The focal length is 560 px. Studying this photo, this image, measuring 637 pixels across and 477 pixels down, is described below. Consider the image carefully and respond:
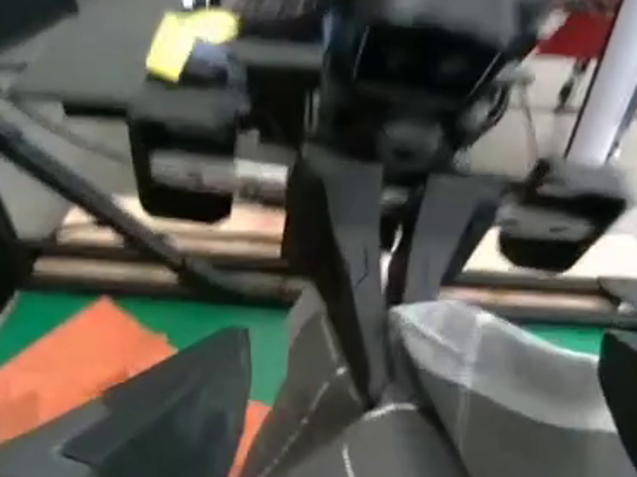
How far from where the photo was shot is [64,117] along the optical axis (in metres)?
0.898

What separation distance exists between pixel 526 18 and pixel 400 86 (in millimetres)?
46

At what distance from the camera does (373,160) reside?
0.674 ft

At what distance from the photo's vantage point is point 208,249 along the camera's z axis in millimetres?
690

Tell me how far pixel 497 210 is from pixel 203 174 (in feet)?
0.358

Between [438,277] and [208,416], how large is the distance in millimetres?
119

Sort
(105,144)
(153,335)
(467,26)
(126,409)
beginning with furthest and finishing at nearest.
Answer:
(105,144)
(153,335)
(467,26)
(126,409)

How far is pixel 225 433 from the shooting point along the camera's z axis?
0.306 ft

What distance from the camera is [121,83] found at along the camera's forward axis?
2.960 ft

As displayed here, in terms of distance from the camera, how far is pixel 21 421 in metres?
0.482

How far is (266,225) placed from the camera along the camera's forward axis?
731 mm

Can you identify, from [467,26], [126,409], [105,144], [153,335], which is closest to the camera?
[126,409]

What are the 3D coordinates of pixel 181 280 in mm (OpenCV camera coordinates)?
(-149, 47, 632)

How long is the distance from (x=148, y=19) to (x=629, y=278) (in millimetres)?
962

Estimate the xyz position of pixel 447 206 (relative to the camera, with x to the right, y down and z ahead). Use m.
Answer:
(0.047, -0.012, 0.200)

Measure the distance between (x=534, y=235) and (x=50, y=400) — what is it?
43.7 centimetres

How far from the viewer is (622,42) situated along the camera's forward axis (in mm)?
2055

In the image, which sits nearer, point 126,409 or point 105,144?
point 126,409

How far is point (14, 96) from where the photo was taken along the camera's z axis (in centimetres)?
85.8

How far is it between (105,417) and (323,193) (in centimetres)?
13.2

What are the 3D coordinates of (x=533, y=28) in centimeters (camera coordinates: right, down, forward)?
(7.0, -6.8, 17.6)

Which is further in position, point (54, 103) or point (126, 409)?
point (54, 103)
